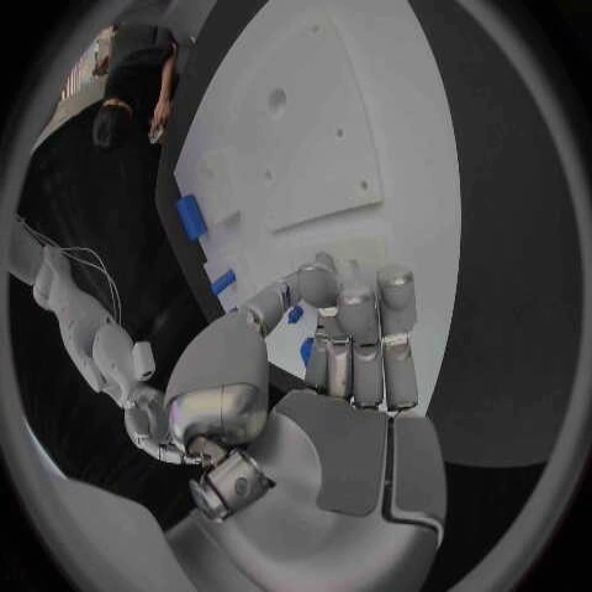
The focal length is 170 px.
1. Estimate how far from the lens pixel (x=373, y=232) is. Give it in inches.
4.3 inches.
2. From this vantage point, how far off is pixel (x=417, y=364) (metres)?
0.138 metres.
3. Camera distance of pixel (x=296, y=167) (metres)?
0.115 metres.
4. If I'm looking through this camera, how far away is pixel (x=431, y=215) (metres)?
0.083 metres.
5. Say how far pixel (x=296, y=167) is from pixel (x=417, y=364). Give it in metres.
0.183 metres.
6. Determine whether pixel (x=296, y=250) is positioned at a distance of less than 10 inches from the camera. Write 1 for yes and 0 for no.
1
